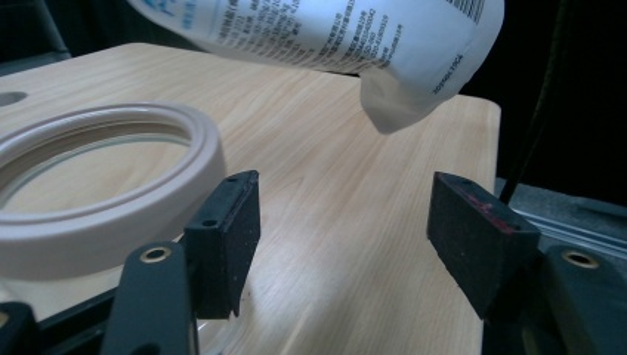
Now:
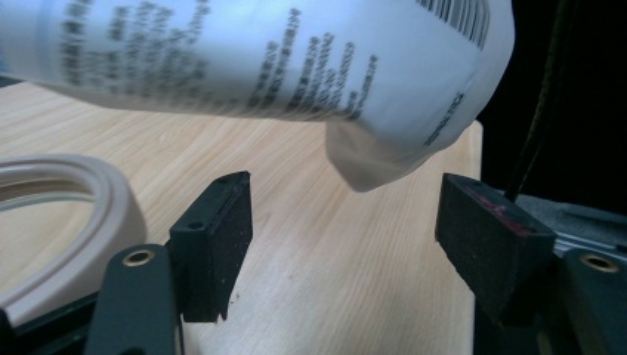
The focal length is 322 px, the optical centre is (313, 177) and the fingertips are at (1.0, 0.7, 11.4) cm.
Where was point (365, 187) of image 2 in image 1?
[388, 129]
